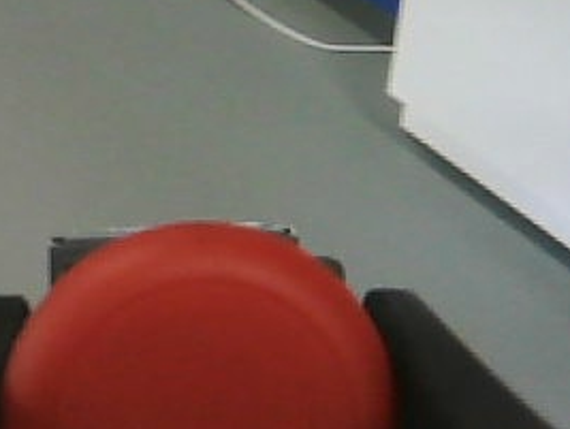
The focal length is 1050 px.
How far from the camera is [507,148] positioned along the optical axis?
121.6 centimetres

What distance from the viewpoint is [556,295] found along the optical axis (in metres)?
1.292

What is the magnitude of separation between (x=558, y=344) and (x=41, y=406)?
121.2cm

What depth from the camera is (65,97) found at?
56.46 inches

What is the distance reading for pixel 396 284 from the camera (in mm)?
1291

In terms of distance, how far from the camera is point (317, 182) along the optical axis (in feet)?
4.496

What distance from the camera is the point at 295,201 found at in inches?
53.20

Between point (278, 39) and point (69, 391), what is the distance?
1.432 meters

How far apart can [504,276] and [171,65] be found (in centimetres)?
53.5

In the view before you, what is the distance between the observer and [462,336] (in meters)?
1.258

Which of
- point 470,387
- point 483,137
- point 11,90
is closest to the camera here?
point 470,387

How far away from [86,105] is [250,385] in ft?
4.475

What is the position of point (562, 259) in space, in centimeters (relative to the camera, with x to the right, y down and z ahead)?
(33.2, 5.1, 131.6)

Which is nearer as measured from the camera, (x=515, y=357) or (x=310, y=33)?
(x=515, y=357)

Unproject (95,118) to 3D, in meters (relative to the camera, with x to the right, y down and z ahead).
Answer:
(-0.259, -0.130, 1.417)

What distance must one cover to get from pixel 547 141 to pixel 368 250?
0.888ft

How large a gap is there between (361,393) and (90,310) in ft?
0.088

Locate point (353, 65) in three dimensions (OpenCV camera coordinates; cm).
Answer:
(9.7, -21.1, 148.5)

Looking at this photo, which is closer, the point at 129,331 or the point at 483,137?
the point at 129,331

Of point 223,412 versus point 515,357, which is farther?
point 515,357

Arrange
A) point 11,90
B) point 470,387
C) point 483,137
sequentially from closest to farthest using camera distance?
point 470,387
point 483,137
point 11,90

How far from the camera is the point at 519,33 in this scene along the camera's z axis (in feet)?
3.493

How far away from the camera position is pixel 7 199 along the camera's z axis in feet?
4.388
